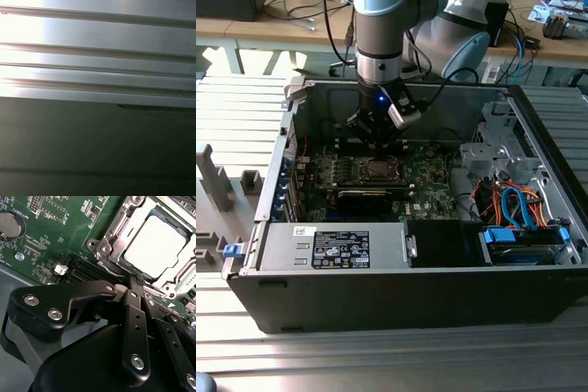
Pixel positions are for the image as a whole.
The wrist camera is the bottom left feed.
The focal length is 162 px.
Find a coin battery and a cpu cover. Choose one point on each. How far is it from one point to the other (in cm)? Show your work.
Coin battery: pixel (7, 224), depth ≈ 13.2 cm
Cpu cover: pixel (113, 234), depth ≈ 13.5 cm
Offset across the image ≈ 8.8 cm
Depth offset = 13.5 - 13.2 = 0.3 cm
Straight-line distance = sqrt(offset across the image^2 + depth offset^2) = sqrt(8.8^2 + 0.3^2) = 8.8 cm
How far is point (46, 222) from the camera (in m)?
0.137
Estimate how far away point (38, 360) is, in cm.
6.2
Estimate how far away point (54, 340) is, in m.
0.070
